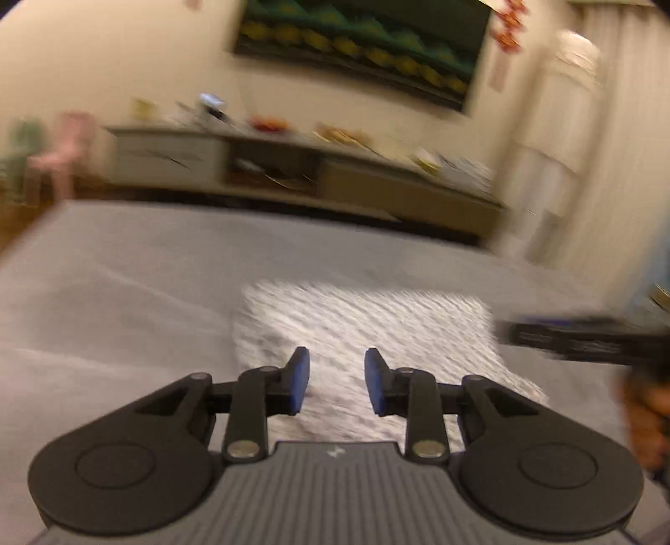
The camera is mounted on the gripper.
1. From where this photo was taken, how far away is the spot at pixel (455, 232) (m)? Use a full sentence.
From where the picture was taken, the spot at pixel (455, 232) is about 1.749 m away.
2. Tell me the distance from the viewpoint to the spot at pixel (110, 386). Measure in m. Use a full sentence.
The range from the camera to the spot at pixel (110, 386) is 0.185 m.
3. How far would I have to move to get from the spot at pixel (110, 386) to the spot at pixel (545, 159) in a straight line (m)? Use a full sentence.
Taking depth into account, the spot at pixel (110, 386) and the spot at pixel (545, 159) are 2.120 m apart.
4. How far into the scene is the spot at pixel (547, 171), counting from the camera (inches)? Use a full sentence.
In this image, the depth of the spot at pixel (547, 171) is roughly 59.2 in.
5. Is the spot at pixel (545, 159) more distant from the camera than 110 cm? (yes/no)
yes
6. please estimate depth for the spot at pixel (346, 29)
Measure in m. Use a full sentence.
From where the picture was taken, the spot at pixel (346, 29) is about 1.181 m away.
